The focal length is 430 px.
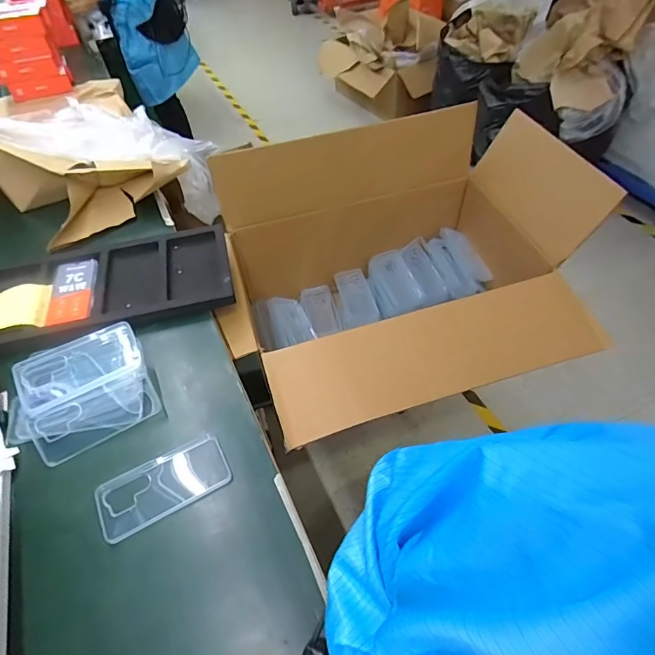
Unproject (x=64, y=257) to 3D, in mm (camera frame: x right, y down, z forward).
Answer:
(-534, -142, 861)

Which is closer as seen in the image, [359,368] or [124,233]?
[359,368]

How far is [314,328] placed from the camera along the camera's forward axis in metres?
1.121

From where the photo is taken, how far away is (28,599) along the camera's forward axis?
0.521 meters

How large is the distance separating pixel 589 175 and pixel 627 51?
1015 mm

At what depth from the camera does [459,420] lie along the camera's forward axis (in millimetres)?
1442

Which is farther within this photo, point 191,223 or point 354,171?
point 191,223

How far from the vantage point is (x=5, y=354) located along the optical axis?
72.4 centimetres

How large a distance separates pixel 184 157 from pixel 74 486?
0.773 meters

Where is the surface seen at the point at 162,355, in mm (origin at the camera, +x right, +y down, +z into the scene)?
(-283, 47, 734)

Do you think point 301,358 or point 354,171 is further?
point 354,171

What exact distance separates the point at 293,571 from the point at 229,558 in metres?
0.085

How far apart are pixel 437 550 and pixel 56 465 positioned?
0.595 m

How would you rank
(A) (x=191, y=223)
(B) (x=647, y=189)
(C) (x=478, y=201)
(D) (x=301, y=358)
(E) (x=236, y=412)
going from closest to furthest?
(E) (x=236, y=412) → (D) (x=301, y=358) → (C) (x=478, y=201) → (A) (x=191, y=223) → (B) (x=647, y=189)

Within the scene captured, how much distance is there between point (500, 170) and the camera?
0.966m

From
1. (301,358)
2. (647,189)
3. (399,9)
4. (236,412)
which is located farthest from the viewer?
(399,9)

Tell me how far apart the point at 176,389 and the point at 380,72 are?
7.199 feet

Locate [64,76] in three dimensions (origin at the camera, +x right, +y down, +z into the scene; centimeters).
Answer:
(-86.5, -82.5, 137.1)

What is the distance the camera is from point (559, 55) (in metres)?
1.421

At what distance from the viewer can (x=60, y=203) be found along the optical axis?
1018 millimetres

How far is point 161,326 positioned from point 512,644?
723mm

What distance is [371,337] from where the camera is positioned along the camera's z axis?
877 mm

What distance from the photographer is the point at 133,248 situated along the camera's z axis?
2.841ft
